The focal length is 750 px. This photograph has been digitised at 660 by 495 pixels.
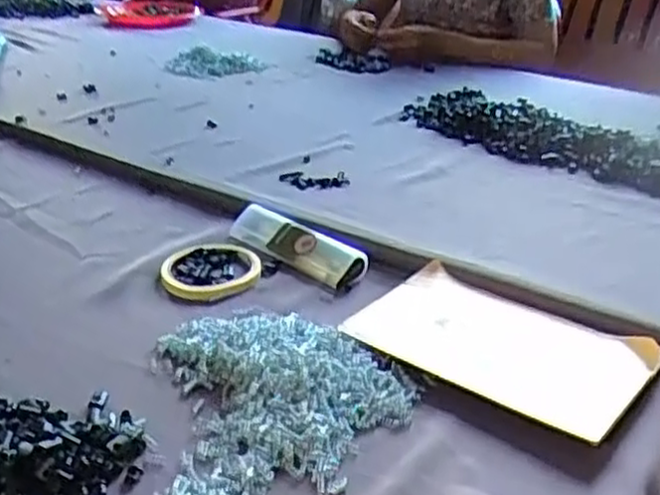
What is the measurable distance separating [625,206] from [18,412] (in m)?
0.699

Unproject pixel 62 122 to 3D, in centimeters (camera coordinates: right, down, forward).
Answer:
(-40.0, -18.7, 111.2)

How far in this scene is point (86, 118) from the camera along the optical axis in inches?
43.95

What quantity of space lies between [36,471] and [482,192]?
587 mm

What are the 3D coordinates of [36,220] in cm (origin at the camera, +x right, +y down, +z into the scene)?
(-32.4, -3.0, 82.0)

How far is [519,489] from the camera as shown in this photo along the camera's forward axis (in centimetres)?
47.0

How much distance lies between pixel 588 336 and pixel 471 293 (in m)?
0.105

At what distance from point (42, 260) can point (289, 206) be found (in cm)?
26.3

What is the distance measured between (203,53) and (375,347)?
3.301ft

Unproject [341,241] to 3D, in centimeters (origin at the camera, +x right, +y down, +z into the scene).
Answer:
(1.1, -0.6, 74.3)

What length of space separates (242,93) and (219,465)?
94.9 centimetres

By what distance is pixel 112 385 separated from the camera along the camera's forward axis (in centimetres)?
54.0

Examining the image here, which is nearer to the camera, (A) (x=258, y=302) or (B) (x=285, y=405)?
(B) (x=285, y=405)

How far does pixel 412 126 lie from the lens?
1.167m

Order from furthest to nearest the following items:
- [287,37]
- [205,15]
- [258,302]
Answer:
1. [205,15]
2. [287,37]
3. [258,302]

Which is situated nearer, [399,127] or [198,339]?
[198,339]

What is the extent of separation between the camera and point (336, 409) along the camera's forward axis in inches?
20.34

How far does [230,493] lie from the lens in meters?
0.444

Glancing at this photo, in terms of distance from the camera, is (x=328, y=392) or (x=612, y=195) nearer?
(x=328, y=392)

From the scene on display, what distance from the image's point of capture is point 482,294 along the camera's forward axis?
0.676 m

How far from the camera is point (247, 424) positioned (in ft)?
1.617

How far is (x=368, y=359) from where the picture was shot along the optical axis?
1.866ft

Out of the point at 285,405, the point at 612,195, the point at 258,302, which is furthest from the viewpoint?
the point at 612,195
